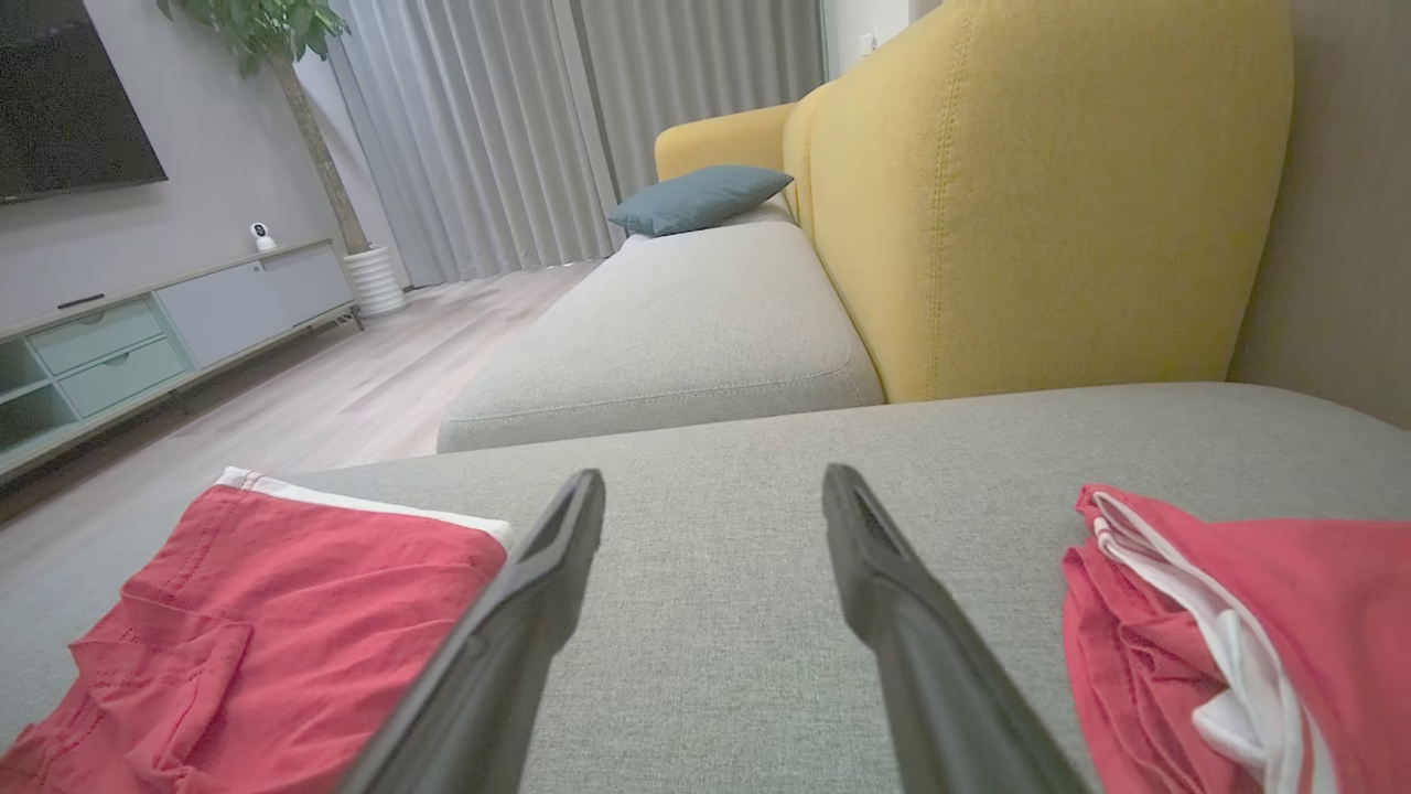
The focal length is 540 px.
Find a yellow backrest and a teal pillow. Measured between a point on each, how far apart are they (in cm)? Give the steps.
Yellow backrest: at (1045, 158), depth ~ 42.2 cm
Teal pillow: at (688, 202), depth ~ 159.3 cm
Offset across the image ~ 57.7 cm
Depth offset = 159.3 - 42.2 = 117.1 cm
Total distance = sqrt(offset across the image**2 + depth offset**2) = sqrt(57.7**2 + 117.1**2) = 130.5 cm
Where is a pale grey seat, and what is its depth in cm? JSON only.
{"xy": [712, 696], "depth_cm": 21.6}
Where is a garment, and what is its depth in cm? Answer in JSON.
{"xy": [251, 657], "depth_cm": 22.1}
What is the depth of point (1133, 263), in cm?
45.0
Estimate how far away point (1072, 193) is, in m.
0.43
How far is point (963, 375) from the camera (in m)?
0.53
